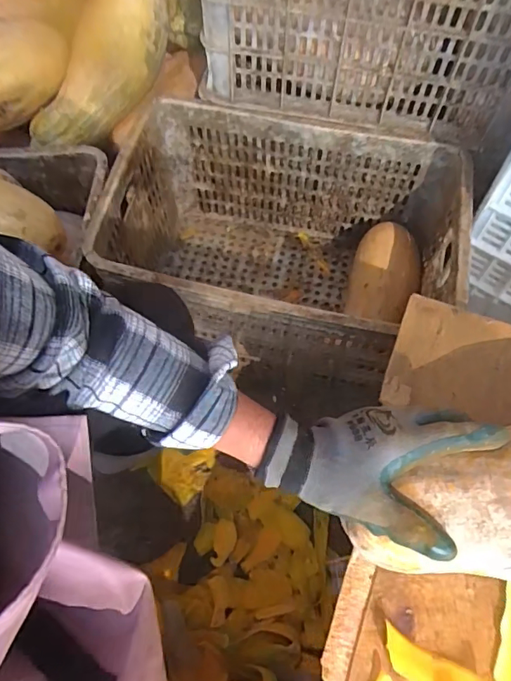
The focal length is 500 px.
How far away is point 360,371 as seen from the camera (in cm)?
80.4

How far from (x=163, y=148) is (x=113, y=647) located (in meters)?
0.758

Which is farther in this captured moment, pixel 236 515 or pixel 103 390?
pixel 236 515

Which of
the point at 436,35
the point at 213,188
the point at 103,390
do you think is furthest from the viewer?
the point at 213,188

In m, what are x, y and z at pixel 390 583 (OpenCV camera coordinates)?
(0.118, 0.213, 0.441)

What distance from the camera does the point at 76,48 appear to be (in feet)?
2.642

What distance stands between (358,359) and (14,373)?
54.1cm

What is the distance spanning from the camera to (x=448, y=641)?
1.371 ft

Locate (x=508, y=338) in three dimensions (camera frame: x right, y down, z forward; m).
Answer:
(0.266, -0.002, 0.529)

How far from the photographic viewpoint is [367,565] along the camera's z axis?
17.61 inches

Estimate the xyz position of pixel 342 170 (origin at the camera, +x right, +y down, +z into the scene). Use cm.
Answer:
(14.4, -28.2, 83.0)

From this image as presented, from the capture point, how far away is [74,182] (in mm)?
825

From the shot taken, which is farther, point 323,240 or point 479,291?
point 323,240

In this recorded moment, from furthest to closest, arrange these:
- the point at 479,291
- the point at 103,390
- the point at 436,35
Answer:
the point at 479,291
the point at 436,35
the point at 103,390

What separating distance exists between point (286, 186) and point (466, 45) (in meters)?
0.350

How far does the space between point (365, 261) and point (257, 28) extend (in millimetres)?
379

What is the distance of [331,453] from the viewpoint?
1.224 ft

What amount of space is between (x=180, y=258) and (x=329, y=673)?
0.750 metres

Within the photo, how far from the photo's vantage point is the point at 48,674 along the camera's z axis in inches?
14.58

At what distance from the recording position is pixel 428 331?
1.736 ft

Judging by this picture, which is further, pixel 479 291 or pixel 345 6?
pixel 479 291

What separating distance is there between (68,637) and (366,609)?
0.807 ft

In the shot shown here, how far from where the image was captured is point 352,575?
44.6cm
